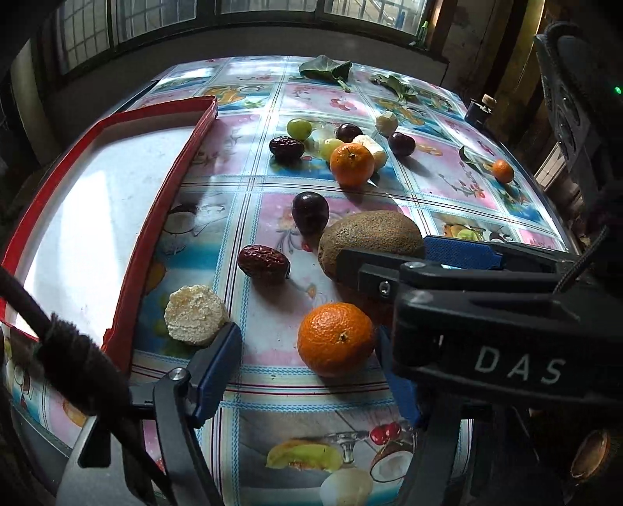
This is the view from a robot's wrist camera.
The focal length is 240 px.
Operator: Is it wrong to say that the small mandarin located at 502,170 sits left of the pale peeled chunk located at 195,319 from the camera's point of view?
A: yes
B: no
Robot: A
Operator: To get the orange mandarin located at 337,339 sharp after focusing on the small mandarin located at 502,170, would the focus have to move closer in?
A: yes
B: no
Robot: A
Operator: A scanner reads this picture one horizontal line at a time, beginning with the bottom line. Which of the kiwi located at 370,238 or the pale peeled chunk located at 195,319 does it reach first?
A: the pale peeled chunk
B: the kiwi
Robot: A
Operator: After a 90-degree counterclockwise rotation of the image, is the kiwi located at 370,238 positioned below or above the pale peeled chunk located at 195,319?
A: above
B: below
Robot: A
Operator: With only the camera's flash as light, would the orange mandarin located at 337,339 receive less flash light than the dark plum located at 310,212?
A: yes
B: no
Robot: B
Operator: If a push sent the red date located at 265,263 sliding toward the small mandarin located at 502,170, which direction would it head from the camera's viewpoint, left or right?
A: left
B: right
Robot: B
